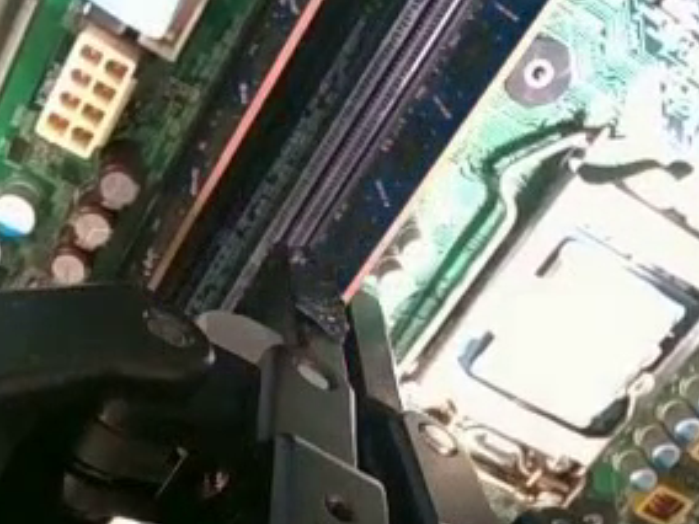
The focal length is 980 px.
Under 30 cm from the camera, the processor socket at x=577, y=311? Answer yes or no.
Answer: Yes
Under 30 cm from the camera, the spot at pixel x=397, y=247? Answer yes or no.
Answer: Yes
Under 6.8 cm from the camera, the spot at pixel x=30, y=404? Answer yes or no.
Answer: No
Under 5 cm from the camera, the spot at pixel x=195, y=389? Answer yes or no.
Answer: No
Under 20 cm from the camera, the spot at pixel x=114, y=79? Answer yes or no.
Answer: Yes
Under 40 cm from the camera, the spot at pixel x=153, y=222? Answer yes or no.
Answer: Yes
